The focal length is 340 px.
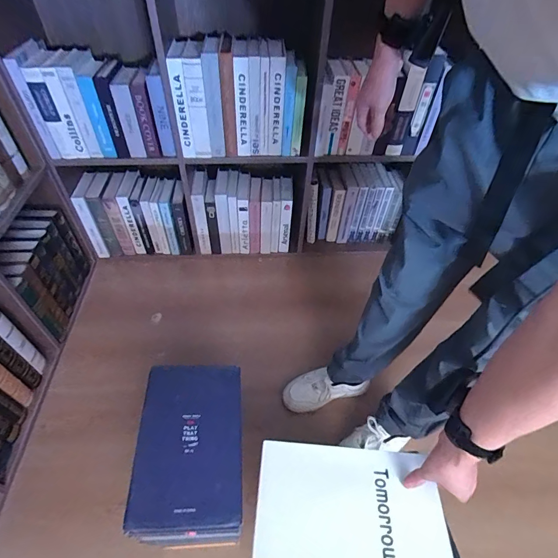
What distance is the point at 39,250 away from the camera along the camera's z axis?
3.180 feet

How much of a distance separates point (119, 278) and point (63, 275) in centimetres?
21.4

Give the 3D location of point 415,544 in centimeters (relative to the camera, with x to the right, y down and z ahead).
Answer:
(18.4, 36.1, 45.1)

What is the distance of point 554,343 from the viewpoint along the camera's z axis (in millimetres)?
272

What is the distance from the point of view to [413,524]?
46.8 cm

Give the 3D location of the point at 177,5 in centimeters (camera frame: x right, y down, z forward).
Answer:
(-29.0, -77.1, 100.3)

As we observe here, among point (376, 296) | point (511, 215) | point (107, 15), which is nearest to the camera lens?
point (511, 215)

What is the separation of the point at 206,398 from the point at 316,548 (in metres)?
0.289

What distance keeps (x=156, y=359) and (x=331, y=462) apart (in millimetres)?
731

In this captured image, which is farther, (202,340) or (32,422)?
(202,340)

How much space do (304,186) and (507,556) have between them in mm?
1104

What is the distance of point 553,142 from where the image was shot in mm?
418

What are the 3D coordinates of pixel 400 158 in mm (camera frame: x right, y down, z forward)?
(378, -374, 1114)

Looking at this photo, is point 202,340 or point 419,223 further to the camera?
point 202,340

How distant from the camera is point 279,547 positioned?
1.496 ft

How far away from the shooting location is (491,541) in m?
0.788

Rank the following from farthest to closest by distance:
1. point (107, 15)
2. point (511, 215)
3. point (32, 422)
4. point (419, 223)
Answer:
point (107, 15) > point (32, 422) > point (419, 223) > point (511, 215)

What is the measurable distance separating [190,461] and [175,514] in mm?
77

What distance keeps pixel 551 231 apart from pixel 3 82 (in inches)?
45.36

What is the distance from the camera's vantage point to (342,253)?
1412 millimetres

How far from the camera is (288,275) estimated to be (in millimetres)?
1394

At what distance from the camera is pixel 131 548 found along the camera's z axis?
71.9 centimetres

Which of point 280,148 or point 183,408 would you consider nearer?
point 183,408
